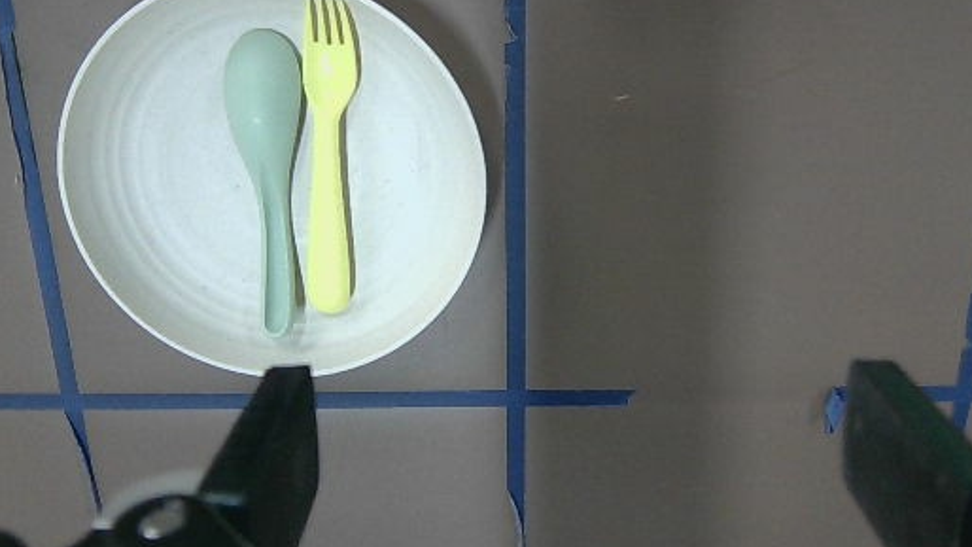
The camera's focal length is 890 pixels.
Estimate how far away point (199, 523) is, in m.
0.099
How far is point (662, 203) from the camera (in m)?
0.441
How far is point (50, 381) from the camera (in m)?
0.472
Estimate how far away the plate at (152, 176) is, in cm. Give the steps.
Real span ≈ 19.7 cm
Edges: (57, 171), (485, 171)
Span in the image = 485 - 57 = 428 px
Depth = focal length × real span / span in the image = 890 × 19.7 / 428 = 41.0 cm
